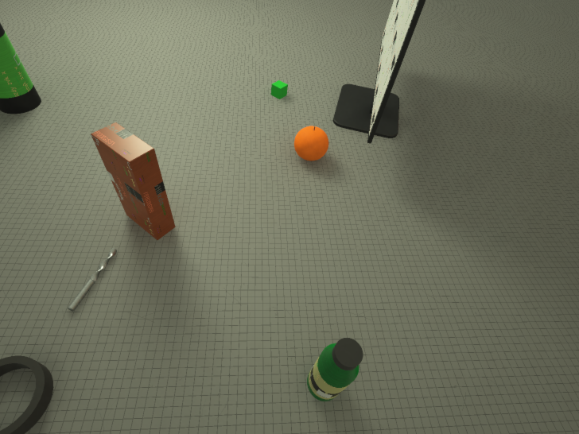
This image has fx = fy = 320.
Say whether the bottle at column 335, row 369 sits closer to the lens than the box at column 135, row 178 does. Write 1 for yes and 0 for no.
1
is the monitor at column 361, row 97 further away than 50 cm from cam
Write 1 for yes and 0 for no.
1
Quick one: the point at column 426, row 207 nearer the lens than the point at column 254, row 56? Write 1 for yes and 0 for no.
1
